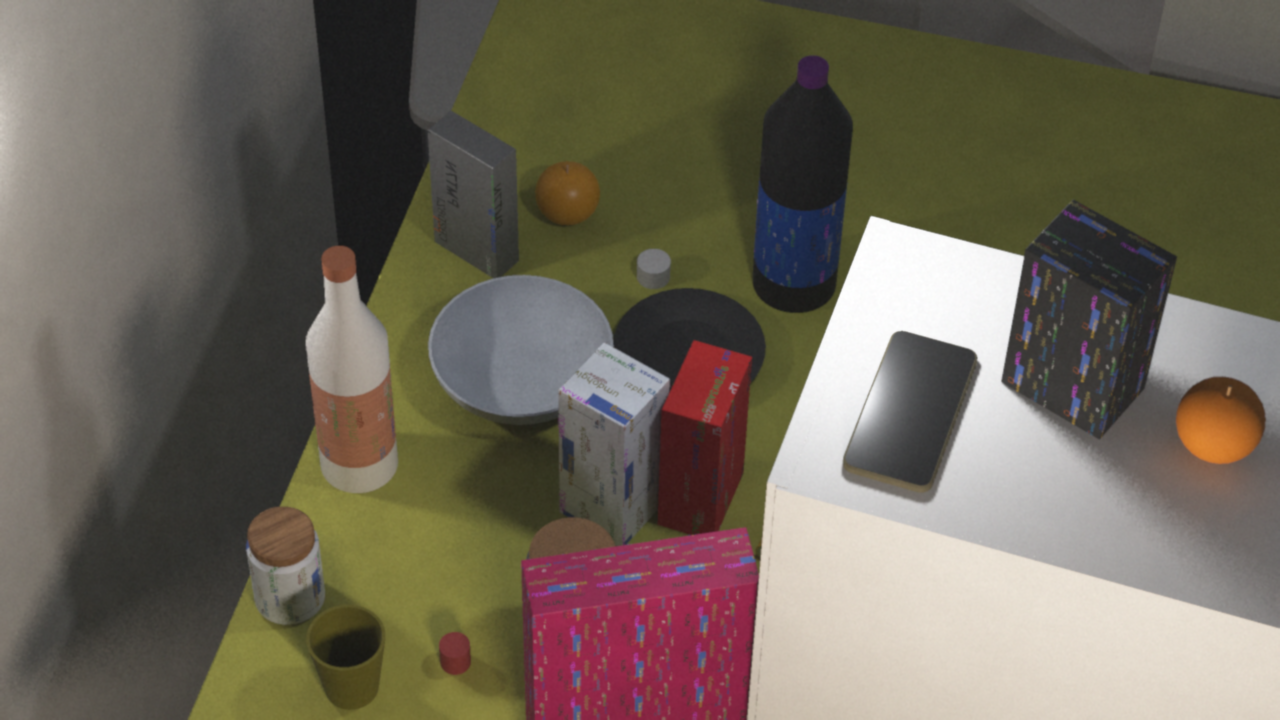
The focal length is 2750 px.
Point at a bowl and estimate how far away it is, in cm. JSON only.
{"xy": [514, 346], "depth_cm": 279.8}
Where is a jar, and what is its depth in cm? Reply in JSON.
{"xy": [285, 565], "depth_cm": 250.7}
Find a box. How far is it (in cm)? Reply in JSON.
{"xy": [474, 194], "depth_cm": 278.3}
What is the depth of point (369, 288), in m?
4.048
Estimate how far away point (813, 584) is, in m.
2.211
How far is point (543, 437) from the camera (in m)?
2.729
